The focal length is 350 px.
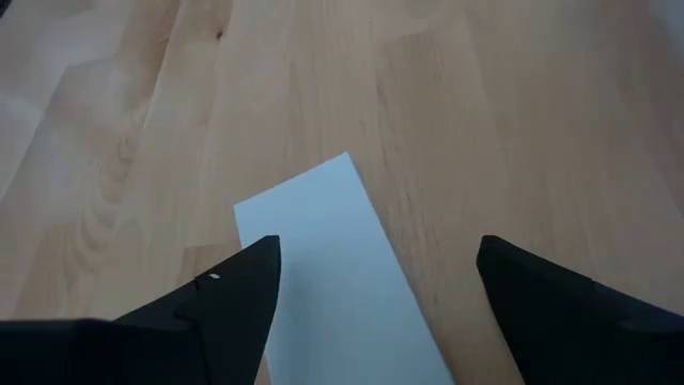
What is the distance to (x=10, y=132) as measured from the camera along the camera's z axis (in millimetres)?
206

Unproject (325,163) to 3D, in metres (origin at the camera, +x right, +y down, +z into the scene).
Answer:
(-0.008, -0.013, 0.138)

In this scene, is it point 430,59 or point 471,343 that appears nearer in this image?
point 471,343

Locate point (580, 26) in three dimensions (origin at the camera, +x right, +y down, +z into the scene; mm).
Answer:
(95, -68, 138)

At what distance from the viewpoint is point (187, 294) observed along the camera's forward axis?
0.068 metres

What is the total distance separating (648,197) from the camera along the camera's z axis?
0.103 m

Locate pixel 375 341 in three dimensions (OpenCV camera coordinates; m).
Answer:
(0.009, 0.045, 0.106)

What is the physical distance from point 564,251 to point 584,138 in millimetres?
41

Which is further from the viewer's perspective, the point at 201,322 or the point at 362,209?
the point at 362,209

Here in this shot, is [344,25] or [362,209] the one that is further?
[344,25]

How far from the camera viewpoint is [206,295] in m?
0.068

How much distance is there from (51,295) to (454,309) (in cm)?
16.7

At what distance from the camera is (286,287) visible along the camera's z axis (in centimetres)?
12.0

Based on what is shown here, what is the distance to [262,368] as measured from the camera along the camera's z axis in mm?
111

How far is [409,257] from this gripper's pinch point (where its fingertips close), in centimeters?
1.2

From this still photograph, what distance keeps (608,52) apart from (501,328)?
11.3 centimetres

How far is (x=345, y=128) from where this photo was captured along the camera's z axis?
0.473ft

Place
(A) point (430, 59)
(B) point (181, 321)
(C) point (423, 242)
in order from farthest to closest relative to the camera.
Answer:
(A) point (430, 59)
(C) point (423, 242)
(B) point (181, 321)

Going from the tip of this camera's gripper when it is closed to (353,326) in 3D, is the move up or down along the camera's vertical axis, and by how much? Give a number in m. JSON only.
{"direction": "down", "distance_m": 0.023}

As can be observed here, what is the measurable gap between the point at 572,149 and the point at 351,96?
0.283 ft

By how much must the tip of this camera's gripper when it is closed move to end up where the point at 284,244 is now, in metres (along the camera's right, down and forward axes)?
(-0.033, 0.000, 0.018)

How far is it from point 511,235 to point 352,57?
106mm

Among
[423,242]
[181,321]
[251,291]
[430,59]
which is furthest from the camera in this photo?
[430,59]

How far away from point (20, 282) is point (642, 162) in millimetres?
251

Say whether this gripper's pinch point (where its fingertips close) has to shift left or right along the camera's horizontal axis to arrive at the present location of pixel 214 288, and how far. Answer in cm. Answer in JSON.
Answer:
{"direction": "left", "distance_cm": 3.8}

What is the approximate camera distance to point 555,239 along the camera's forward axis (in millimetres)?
105

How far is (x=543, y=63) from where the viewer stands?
5.27 inches
